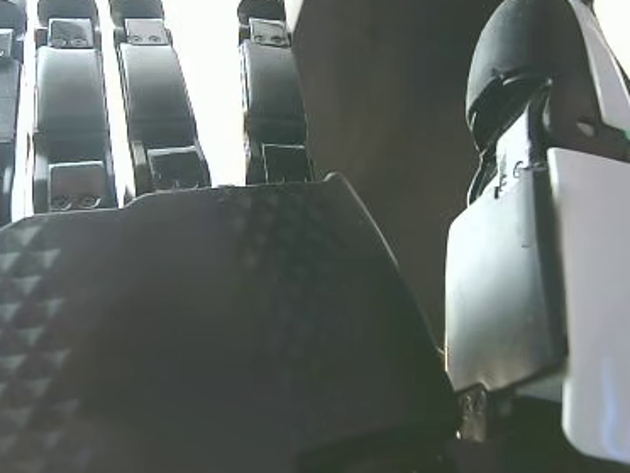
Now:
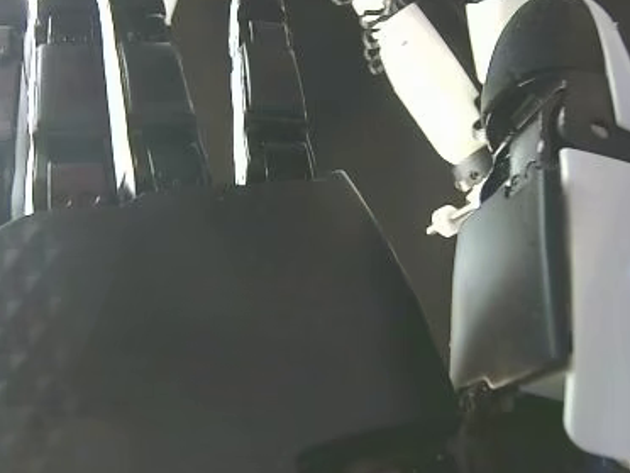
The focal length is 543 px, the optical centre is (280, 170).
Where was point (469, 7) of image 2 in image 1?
out of view
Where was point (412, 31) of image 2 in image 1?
out of view
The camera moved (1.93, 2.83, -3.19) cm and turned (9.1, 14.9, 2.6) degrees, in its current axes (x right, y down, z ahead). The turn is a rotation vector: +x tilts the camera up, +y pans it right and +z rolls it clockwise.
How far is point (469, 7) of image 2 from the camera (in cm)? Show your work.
In image 1: out of view, so can't triangulate
Depth ≈ 26.6 cm
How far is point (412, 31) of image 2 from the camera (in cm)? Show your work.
In image 1: out of view, so can't triangulate
Depth ≈ 31.5 cm
